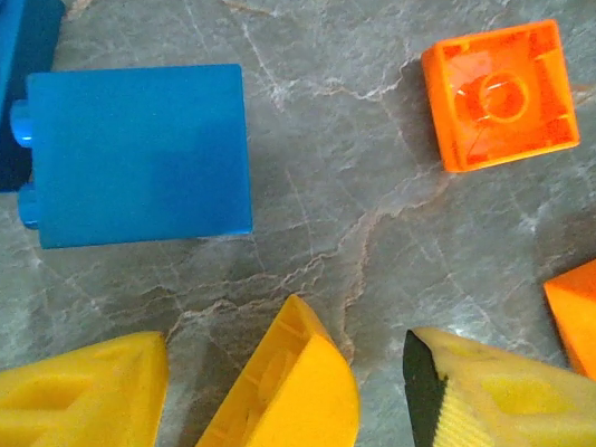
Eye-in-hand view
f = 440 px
Q: fingers to the yellow brick at 282,401 how far
Tell me briefly.
A: Around 1.2 centimetres to the yellow brick at 282,401.
